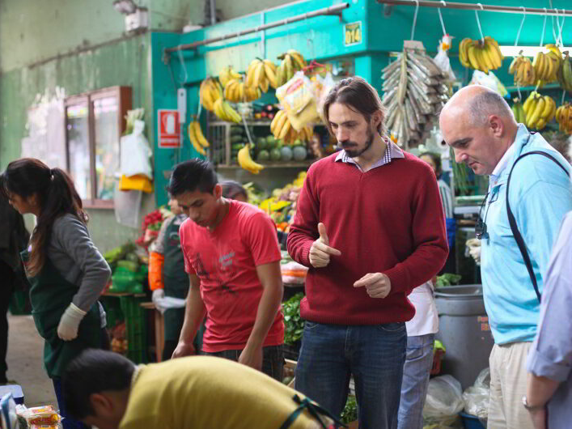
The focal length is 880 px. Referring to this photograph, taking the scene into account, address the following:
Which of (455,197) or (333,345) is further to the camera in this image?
(455,197)

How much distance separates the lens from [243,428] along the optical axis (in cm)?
212

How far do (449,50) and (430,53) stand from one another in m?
0.19

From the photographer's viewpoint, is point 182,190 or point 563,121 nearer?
point 182,190

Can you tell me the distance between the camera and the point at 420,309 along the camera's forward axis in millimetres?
4443

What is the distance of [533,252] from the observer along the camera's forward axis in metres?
2.56

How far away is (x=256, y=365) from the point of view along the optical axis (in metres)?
3.48

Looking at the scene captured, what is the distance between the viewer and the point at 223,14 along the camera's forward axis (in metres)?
8.90

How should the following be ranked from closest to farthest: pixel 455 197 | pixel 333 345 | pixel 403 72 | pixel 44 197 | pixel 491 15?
pixel 333 345
pixel 44 197
pixel 403 72
pixel 491 15
pixel 455 197

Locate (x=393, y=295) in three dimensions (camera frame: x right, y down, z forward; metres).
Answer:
(0.38, 0.29, 3.08)

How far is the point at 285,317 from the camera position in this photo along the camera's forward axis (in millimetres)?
5383

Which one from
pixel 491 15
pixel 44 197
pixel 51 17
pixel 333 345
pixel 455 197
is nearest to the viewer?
pixel 333 345

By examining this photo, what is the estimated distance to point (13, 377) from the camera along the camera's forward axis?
741 cm

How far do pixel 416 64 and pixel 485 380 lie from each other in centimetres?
199

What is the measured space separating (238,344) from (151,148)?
5.06 m

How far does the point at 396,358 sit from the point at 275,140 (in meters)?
5.68

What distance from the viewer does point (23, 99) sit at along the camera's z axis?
11687 millimetres

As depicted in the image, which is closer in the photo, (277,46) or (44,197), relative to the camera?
(44,197)

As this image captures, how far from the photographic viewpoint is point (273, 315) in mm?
3504

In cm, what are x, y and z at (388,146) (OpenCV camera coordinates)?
(37, -24, 313)

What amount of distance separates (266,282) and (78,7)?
735 cm

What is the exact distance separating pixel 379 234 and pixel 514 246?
58 cm

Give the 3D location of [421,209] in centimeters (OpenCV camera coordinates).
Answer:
(48, -2, 307)
